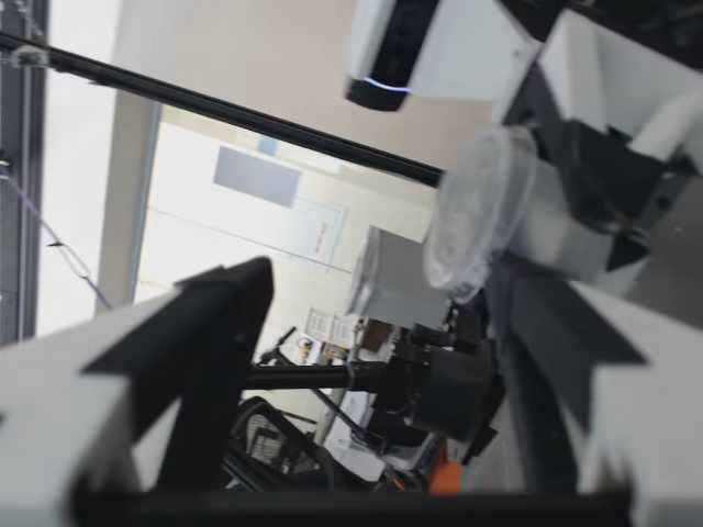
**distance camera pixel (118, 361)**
I'd estimate 7.2 cm.

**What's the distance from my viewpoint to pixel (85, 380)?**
Maybe 6.8 cm.

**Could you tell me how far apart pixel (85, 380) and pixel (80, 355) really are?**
~0.6 cm

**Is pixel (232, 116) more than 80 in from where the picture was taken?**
no

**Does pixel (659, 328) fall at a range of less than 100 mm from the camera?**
yes

